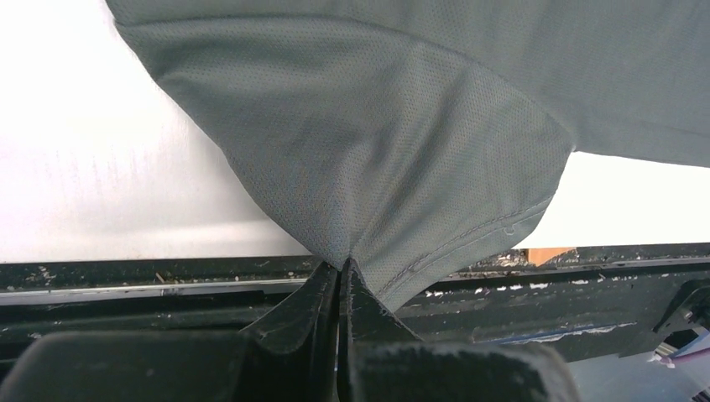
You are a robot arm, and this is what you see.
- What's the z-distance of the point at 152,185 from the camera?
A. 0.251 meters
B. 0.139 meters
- B
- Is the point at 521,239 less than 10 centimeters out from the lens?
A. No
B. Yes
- A
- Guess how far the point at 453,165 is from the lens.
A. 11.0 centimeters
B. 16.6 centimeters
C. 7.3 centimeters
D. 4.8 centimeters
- B
